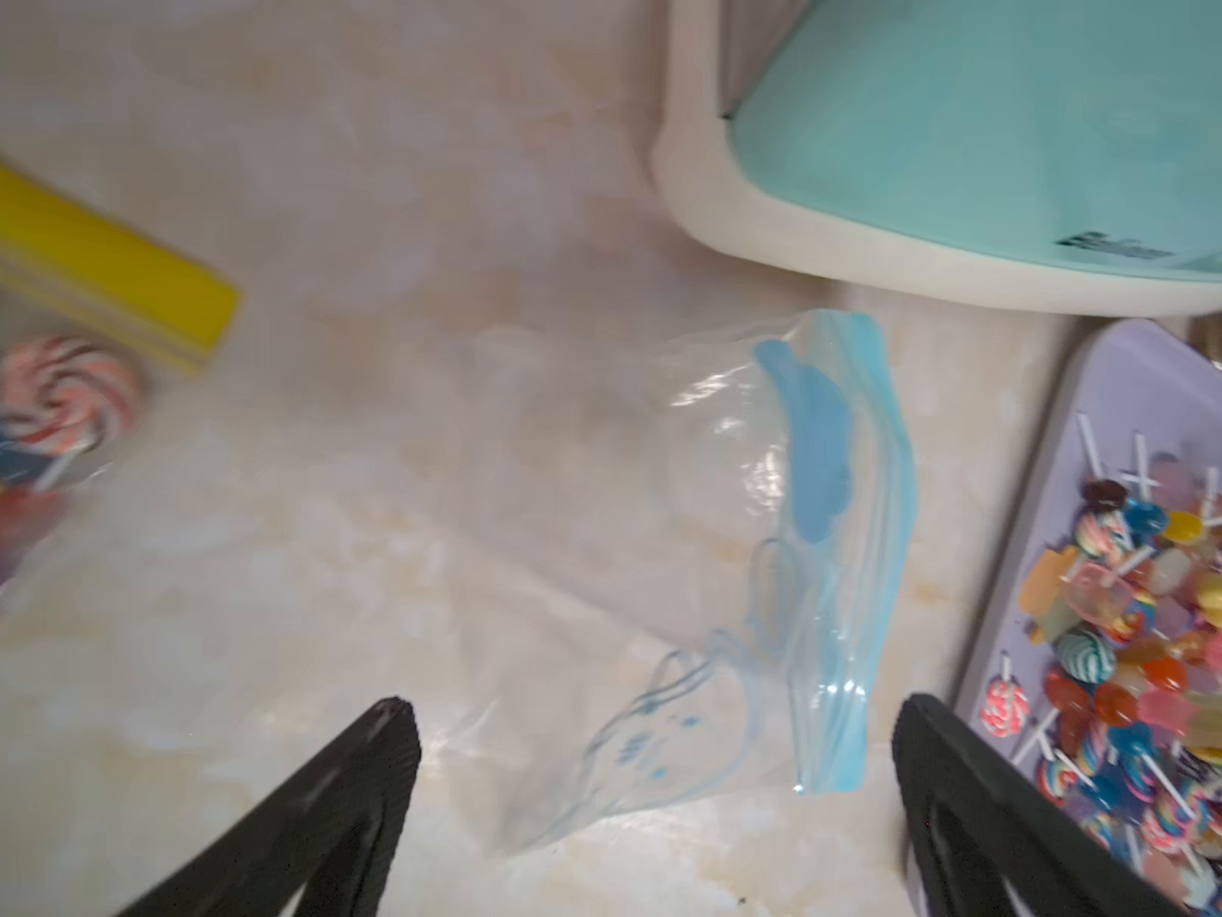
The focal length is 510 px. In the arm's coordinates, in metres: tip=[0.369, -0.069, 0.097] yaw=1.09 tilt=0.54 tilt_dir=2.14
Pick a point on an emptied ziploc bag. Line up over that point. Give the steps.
Emptied ziploc bag: pixel (703, 517)
Where the gripper would land: (577, 599)
Error right in the picture ≈ 0.045 m
Error up in the picture ≈ 0.024 m
Picture right, in the arm's axes = (cos(yaw), sin(yaw)) = (cos(1.09), sin(1.09)) = (0.462, 0.887)
Picture up, in the arm's axes = (-sin(yaw), cos(yaw)) = (-0.887, 0.462)
Move = error right * picture right + error up * picture up = 0.045 * (0.462, 0.887) + 0.024 * (-0.887, 0.462) = (0.000, 0.051) m
Target = tip + move = (0.369, -0.069) + (0.000, 0.051) = (0.369, -0.018) m
Length of the move = sqrt(0.000^2 + 0.051^2) = 0.051 m
Lined up already (within 0.02 m)? 0.051 >= 0.02, so no
